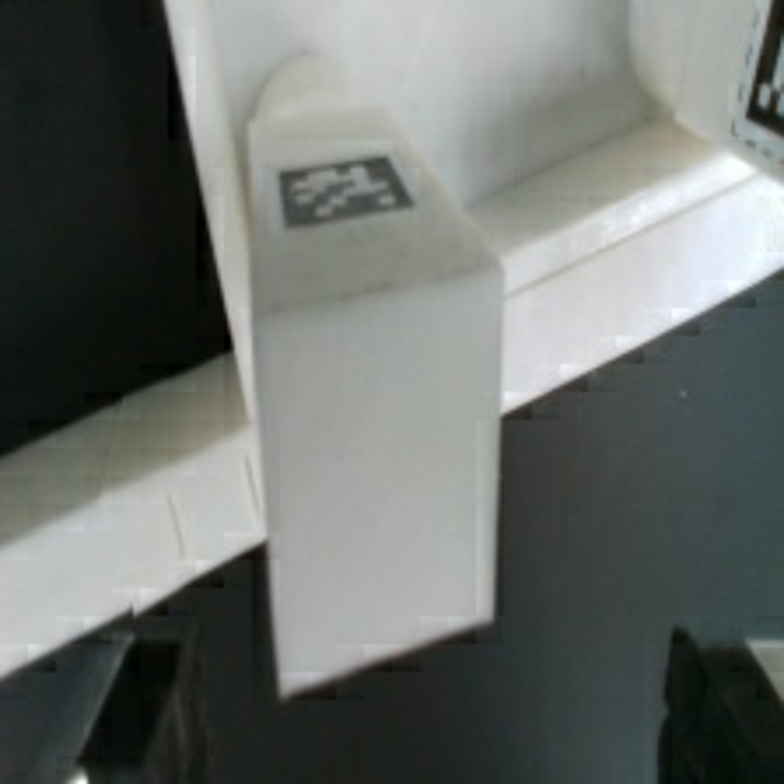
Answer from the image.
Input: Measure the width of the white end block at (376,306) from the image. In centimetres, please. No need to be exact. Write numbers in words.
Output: three centimetres
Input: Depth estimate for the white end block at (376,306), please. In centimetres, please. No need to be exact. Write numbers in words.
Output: seven centimetres
